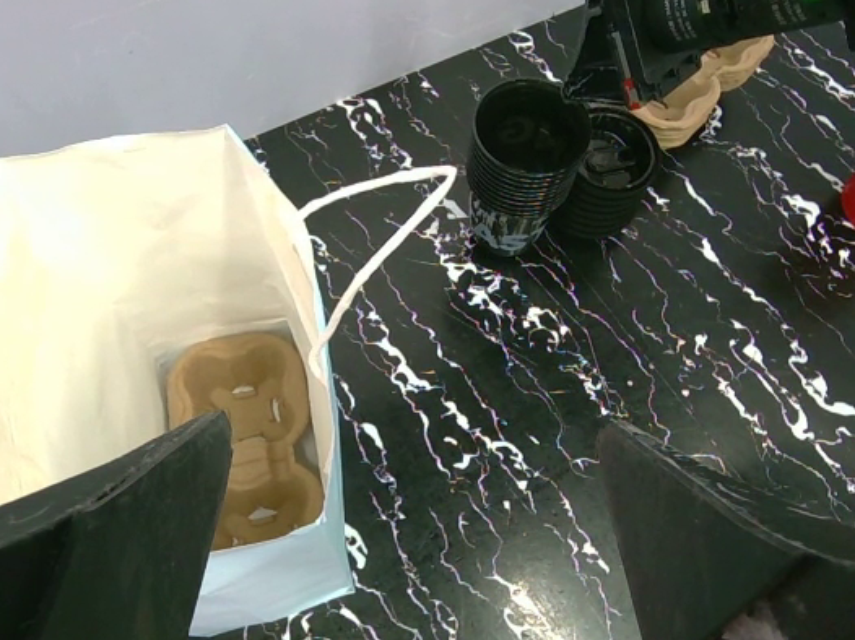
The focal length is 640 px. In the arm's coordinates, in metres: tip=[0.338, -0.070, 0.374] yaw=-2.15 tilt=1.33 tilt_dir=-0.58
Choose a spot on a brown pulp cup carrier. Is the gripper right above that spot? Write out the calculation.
Brown pulp cup carrier: at (247, 376)
Where the gripper would land: (404, 597)
Error right in the picture ≈ -0.133 m
Error up in the picture ≈ 0.167 m
Picture right, in the arm's axes = (cos(yaw), sin(yaw)) = (cos(-2.15), sin(-2.15)) = (-0.547, -0.837)
Picture up, in the arm's axes = (-sin(yaw), cos(yaw)) = (0.837, -0.547)
Move = error right × picture right + error up × picture up = -0.133 × (-0.547, -0.837) + 0.167 × (0.837, -0.547) = (0.213, 0.020) m
Target = tip + move = (0.338, -0.070) + (0.213, 0.020) = (0.551, -0.050) m
Length of the move = √(0.213² + 0.020²) = 0.214 m
Lined up (within 0.02 m)? 0.214 ≥ 0.02, so no
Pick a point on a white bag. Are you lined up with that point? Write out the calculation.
White bag: at (135, 249)
Where the gripper would land: (404, 597)
Error right in the picture ≈ -0.166 m
Error up in the picture ≈ 0.172 m
Picture right, in the arm's axes = (cos(yaw), sin(yaw)) = (cos(-2.15), sin(-2.15)) = (-0.547, -0.837)
Picture up, in the arm's axes = (-sin(yaw), cos(yaw)) = (0.837, -0.547)
Move = error right × picture right + error up × picture up = -0.166 × (-0.547, -0.837) + 0.172 × (0.837, -0.547) = (0.235, 0.045) m
Target = tip + move = (0.338, -0.070) + (0.235, 0.045) = (0.573, -0.025) m
Length of the move = √(0.235² + 0.045²) = 0.239 m
Lined up (within 0.02 m)? 0.239 ≥ 0.02, so no
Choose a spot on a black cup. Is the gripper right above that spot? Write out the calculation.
Black cup: at (529, 145)
Where the gripper would land: (404, 597)
Error right in the picture ≈ 0.096 m
Error up in the picture ≈ 0.354 m
Picture right, in the arm's axes = (cos(yaw), sin(yaw)) = (cos(-2.15), sin(-2.15)) = (-0.547, -0.837)
Picture up, in the arm's axes = (-sin(yaw), cos(yaw)) = (0.837, -0.547)
Move = error right × picture right + error up × picture up = 0.096 × (-0.547, -0.837) + 0.354 × (0.837, -0.547) = (0.244, -0.274) m
Target = tip + move = (0.338, -0.070) + (0.244, -0.274) = (0.582, -0.344) m
Length of the move = √(0.244² + (-0.274)²) = 0.367 m
Lined up (within 0.02 m)? 0.367 ≥ 0.02, so no
